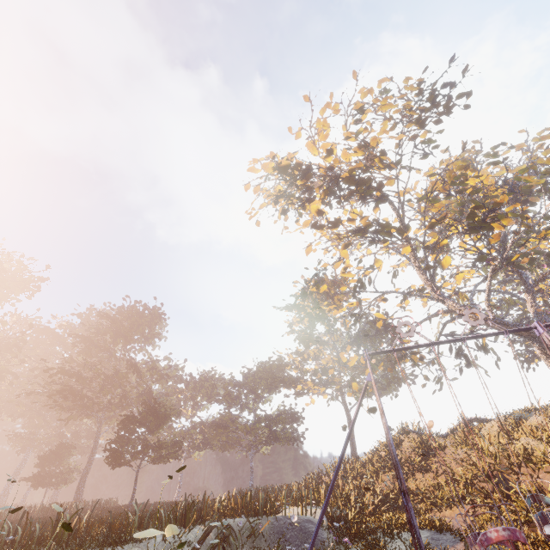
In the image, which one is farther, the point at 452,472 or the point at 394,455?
the point at 452,472

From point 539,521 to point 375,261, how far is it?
17.5 m

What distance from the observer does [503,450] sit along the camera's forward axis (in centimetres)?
1426

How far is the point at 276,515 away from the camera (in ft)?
43.2

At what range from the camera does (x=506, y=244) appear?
24453 millimetres

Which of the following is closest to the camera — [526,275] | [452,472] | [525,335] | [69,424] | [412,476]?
[452,472]

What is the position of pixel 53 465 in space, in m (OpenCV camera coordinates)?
(-30.30, 26.07, 37.66)

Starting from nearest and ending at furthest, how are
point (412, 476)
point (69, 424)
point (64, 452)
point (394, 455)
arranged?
point (394, 455) < point (412, 476) < point (64, 452) < point (69, 424)

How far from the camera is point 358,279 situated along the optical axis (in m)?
21.1

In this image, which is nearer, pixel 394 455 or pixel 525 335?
pixel 394 455

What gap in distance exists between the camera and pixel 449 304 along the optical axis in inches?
875

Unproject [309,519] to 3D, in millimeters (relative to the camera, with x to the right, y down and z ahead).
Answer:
(1518, 10662, 11992)

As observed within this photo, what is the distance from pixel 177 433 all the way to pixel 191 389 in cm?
718

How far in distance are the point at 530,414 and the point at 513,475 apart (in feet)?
20.0

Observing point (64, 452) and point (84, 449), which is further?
point (84, 449)

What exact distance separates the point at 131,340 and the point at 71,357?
8406 millimetres

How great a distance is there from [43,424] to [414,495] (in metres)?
62.2

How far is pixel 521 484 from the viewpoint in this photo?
12.9 metres

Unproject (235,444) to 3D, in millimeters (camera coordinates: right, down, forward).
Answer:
(-6621, 28738, 46562)

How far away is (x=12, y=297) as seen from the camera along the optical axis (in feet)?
160

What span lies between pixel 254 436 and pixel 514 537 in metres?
38.3

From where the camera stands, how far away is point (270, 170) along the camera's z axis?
20516mm

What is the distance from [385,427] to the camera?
9312mm
